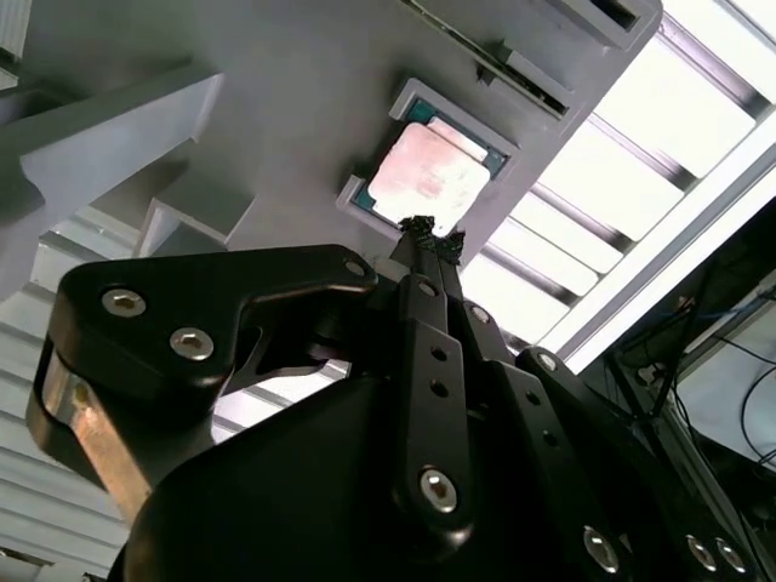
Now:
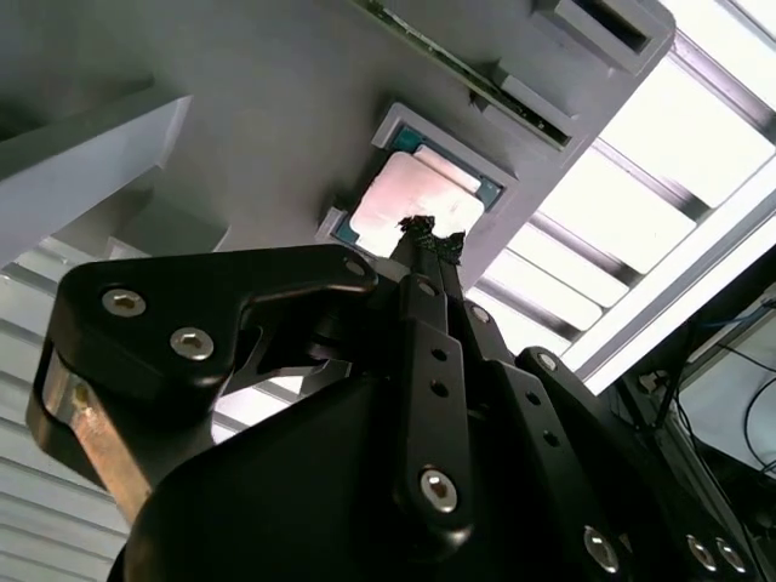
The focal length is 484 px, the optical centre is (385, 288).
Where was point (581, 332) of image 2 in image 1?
[579, 298]
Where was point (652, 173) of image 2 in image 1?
[643, 146]
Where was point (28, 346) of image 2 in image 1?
hidden
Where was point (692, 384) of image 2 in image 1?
[690, 376]
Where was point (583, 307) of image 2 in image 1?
[581, 273]
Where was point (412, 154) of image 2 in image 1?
[426, 125]
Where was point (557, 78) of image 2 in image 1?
[556, 56]
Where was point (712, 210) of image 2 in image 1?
[698, 180]
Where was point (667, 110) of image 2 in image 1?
[656, 87]
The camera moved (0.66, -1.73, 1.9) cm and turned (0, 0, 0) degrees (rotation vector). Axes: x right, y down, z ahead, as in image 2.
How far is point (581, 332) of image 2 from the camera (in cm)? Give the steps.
In image 1: (579, 298)
Lens distortion: small
Corrected for the turn = (579, 298) rotated by (0, 0, 0) degrees = (579, 298)
Disparity in y = 298 - 332 = -34 px
Pixels from centre = 298 - 288 = 10 px
Depth = (focal length × move down - pixels from centre × move ahead) / disparity = (484 × (-1.73) - 10 × 1.9) / (-34) = (-837.32 - 19) / (-34) = -856.32 / (-34) = 25.2 cm
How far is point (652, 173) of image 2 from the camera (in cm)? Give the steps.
In image 1: (643, 146)
Lens distortion: small
Corrected for the turn = (643, 146) rotated by (0, 0, 0) degrees = (643, 146)
Disparity in y = 146 - 173 = -27 px
Pixels from centre = 146 - 288 = -142 px
Depth = (focal length × move down - pixels from centre × move ahead) / disparity = (484 × (-1.73) - (-142) × 1.9) / (-27) = (-837.32 - (-269.8)) / (-27) = -567.52 / (-27) = 21.0 cm
